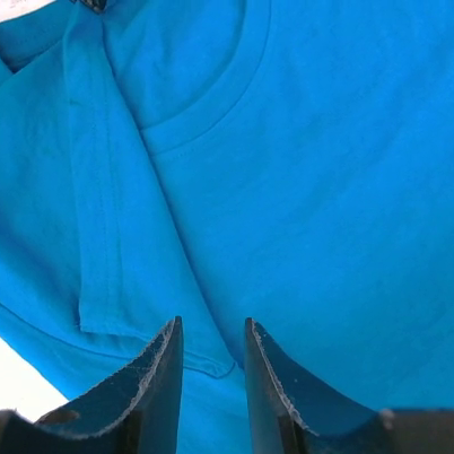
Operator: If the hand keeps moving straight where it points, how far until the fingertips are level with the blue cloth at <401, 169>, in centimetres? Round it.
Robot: 10 centimetres
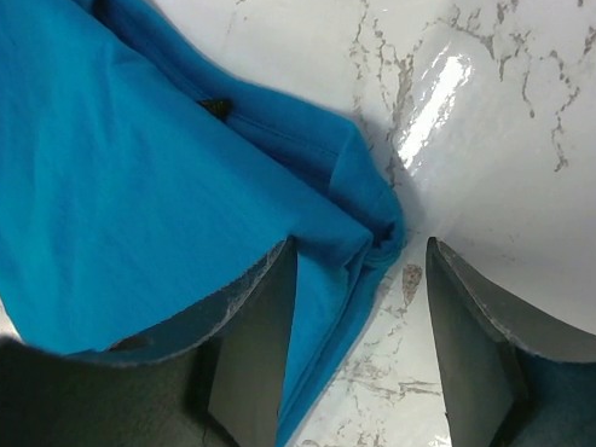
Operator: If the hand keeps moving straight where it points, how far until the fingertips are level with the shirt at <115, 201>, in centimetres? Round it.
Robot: 5 centimetres
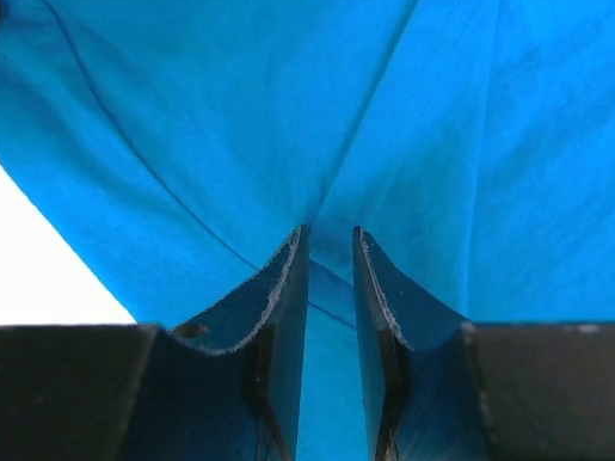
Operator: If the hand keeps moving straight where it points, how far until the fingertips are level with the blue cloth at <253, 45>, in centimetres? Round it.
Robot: 5 centimetres
